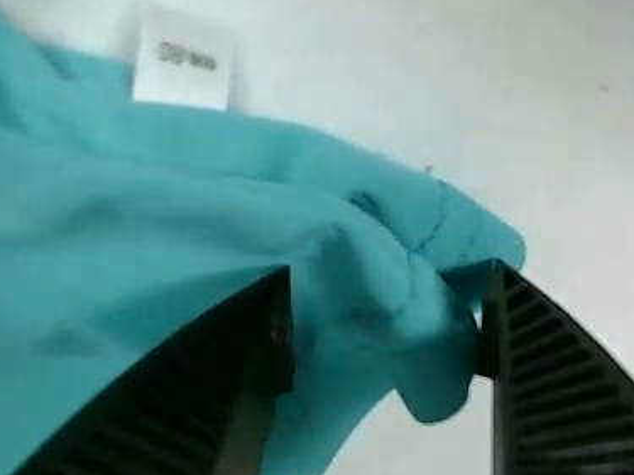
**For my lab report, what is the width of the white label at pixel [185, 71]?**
1.6cm.

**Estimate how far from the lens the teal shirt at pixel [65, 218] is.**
12.9cm.

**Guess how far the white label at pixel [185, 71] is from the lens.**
13.0cm.

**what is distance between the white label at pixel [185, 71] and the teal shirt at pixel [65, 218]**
3.2cm.

